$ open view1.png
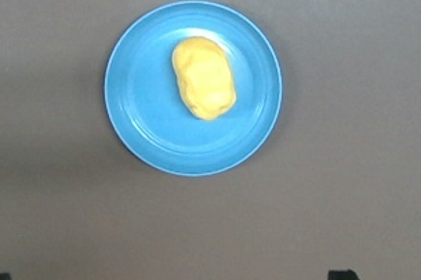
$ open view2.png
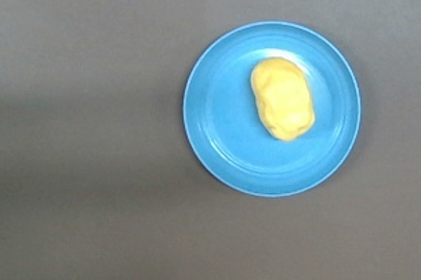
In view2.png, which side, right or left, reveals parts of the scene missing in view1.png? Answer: Left.
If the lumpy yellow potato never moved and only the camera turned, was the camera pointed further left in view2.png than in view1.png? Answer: Yes.
